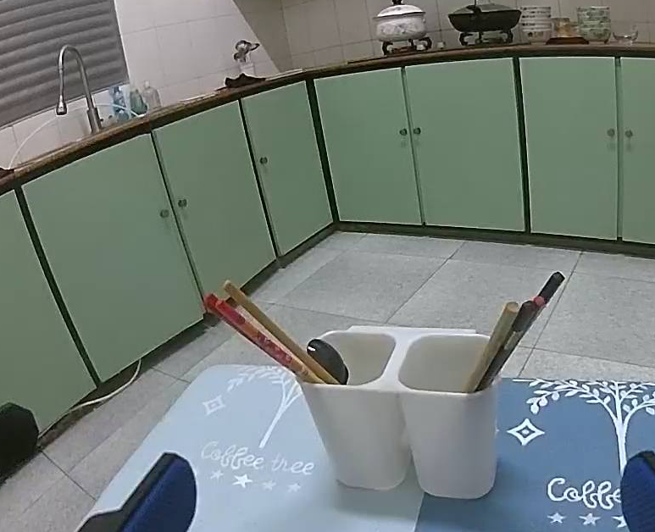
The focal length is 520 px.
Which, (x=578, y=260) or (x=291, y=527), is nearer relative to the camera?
(x=291, y=527)

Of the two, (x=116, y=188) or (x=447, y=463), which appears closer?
(x=447, y=463)

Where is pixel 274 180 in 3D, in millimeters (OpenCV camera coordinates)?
(-222, -357, 2140)

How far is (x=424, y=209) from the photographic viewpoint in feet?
7.176

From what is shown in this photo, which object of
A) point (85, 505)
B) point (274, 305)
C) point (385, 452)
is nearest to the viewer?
point (385, 452)

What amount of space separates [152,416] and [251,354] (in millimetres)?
381

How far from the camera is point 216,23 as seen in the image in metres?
2.432

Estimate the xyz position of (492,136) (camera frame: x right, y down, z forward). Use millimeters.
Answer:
(607, -498, 1851)

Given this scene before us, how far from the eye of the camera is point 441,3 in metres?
2.229

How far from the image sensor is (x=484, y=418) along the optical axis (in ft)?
1.120

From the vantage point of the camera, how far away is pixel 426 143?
2.035m

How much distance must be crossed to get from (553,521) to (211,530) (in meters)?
0.291

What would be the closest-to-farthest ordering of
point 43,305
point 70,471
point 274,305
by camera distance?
1. point 70,471
2. point 43,305
3. point 274,305

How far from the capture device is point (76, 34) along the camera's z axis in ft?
6.111

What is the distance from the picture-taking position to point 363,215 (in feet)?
7.868

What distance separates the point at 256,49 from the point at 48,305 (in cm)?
179.4

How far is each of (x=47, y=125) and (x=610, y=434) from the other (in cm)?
212.9

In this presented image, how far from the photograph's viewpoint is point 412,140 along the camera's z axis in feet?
6.782

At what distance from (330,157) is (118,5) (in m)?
1.243

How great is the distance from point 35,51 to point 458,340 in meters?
2.096

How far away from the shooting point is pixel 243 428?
53.0cm

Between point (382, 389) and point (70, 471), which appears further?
point (70, 471)

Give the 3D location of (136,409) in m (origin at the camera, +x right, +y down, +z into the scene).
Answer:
(-0.610, 0.431, 1.512)
